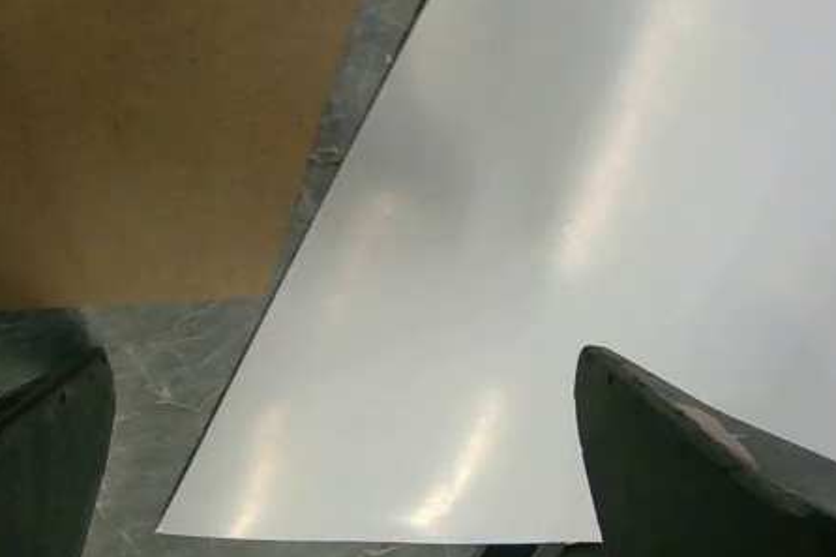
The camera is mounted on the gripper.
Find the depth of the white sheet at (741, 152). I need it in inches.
Around 8.0 in
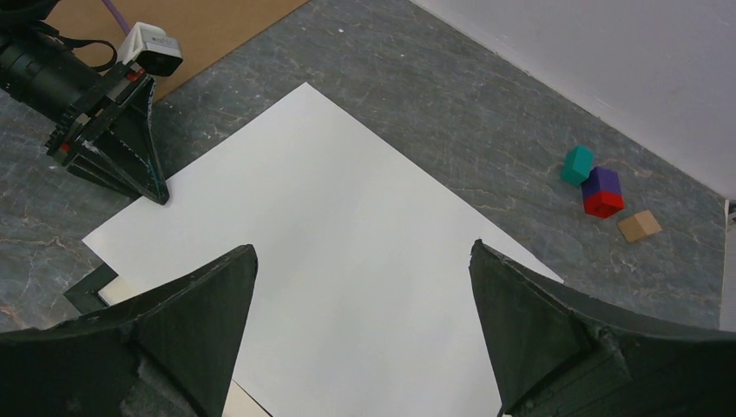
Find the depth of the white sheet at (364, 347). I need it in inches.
Around 14.3 in
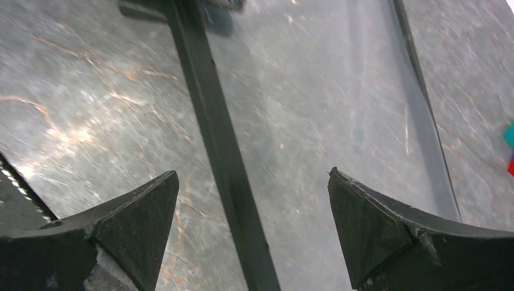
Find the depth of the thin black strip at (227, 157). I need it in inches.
Around 11.6 in
